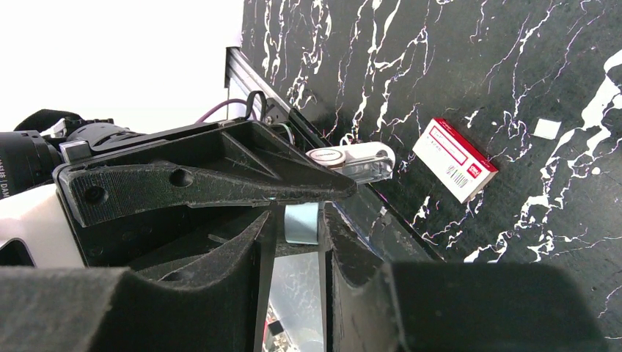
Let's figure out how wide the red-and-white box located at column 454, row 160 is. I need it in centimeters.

3.9 cm.

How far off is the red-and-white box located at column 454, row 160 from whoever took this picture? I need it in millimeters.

268 mm.

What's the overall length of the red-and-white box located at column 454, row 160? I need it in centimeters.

6.9 cm.

